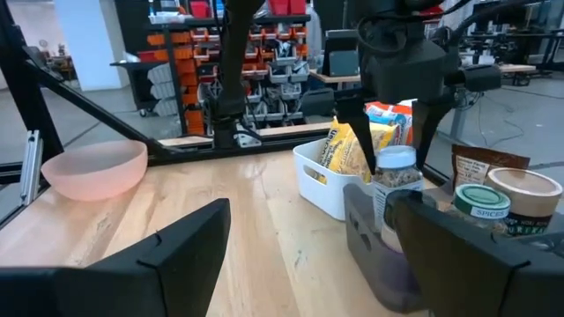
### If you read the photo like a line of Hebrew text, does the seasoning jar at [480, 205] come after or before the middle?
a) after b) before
b)

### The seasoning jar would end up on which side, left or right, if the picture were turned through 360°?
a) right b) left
a)

